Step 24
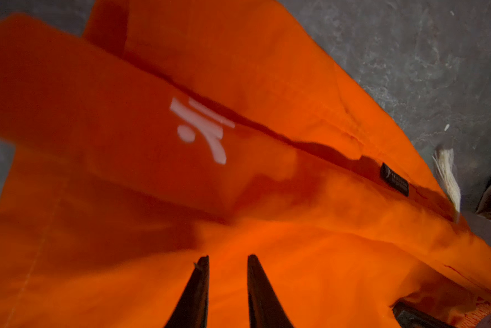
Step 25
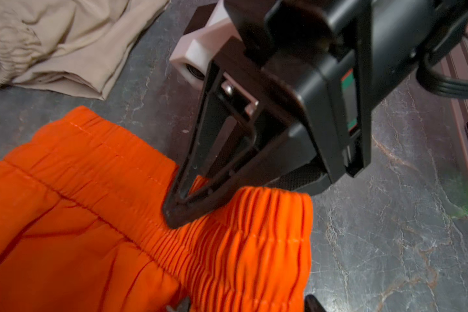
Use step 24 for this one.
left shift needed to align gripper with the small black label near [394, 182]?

No

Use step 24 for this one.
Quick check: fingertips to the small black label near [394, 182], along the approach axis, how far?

Approx. 2.8 in.

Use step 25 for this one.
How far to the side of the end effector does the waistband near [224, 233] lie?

0.3 in left or so.

